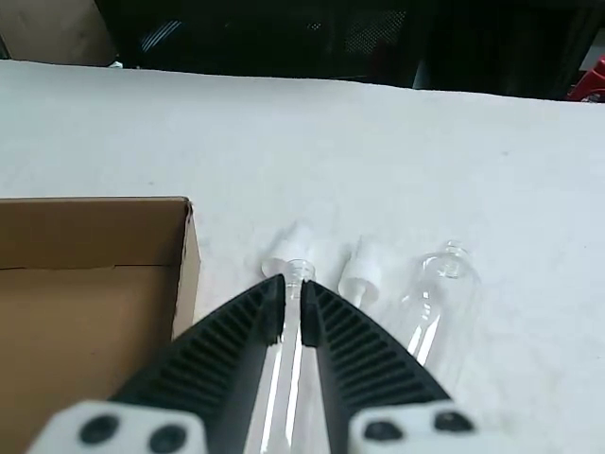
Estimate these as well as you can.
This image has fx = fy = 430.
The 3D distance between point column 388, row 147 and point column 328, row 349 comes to 327 mm.
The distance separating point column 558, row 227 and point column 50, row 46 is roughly 1526 mm.
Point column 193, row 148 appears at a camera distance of 390 mm.
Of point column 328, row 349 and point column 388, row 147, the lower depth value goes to point column 328, row 349.
